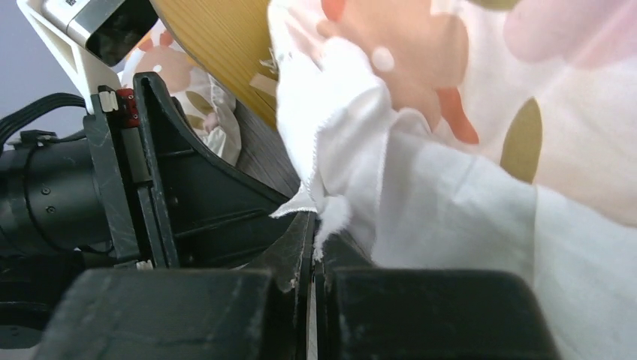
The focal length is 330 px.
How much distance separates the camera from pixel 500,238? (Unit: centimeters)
11.5cm
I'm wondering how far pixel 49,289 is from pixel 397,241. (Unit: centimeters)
23.0cm
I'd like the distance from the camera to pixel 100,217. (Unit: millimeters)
156mm
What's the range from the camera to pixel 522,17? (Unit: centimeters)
11.9cm
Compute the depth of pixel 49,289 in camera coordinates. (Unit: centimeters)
21.3cm
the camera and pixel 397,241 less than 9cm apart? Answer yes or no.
no
